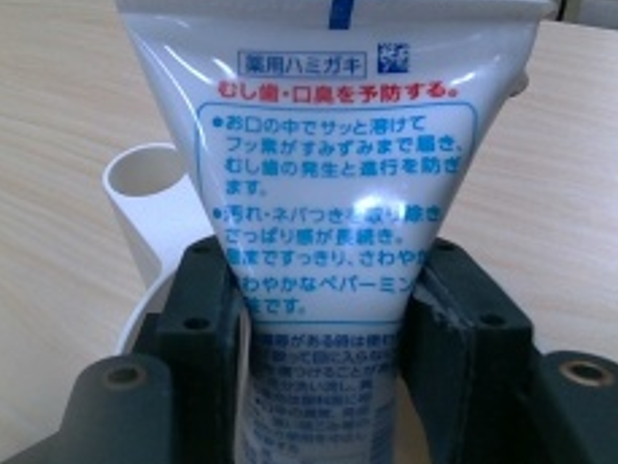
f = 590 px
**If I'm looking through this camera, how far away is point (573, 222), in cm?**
26.4 centimetres

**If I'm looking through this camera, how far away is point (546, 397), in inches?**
2.7 inches

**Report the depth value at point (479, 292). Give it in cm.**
8.3 centimetres

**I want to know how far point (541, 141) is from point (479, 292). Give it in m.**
0.247 metres

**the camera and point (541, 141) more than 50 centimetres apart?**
No

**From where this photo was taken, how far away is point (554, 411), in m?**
0.066 metres

